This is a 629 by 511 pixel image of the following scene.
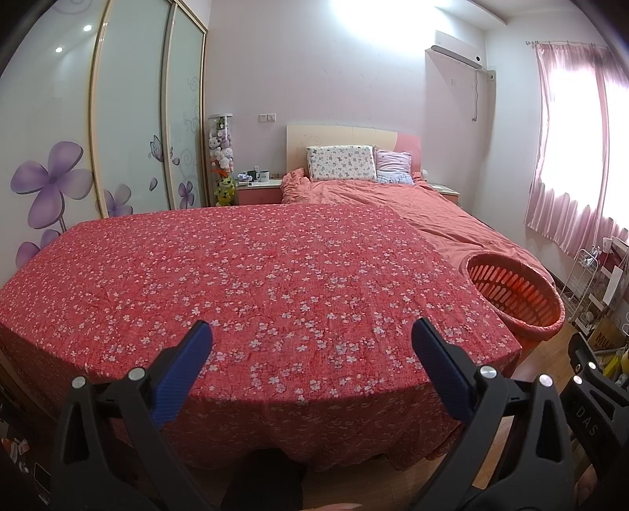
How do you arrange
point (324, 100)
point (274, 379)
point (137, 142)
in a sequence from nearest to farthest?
point (274, 379) < point (137, 142) < point (324, 100)

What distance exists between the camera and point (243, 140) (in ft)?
7.095

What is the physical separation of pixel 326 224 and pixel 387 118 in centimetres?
229.2

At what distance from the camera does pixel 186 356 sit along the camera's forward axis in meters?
0.083

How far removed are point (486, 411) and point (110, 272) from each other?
524mm

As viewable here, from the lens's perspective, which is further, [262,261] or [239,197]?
[239,197]

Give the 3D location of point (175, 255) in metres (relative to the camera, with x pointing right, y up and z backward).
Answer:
(-0.257, 0.003, -0.401)

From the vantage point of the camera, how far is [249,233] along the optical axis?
496 mm

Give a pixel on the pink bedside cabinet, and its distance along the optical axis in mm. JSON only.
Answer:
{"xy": [258, 193], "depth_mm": 2097}

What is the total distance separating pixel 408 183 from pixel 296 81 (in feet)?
5.001

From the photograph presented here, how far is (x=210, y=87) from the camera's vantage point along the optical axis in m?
1.833

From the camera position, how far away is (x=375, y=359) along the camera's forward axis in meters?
0.229

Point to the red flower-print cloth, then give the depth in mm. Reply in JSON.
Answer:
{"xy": [252, 283], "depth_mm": 340}

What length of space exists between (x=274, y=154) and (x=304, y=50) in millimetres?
1198

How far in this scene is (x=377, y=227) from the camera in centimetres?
55.1

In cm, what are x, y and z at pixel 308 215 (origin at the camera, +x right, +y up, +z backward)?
(-1.1, 10.5, -60.0)

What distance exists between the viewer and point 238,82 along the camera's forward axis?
1.865 metres

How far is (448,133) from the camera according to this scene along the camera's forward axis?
230.3 centimetres

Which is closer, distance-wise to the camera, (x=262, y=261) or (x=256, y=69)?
(x=262, y=261)
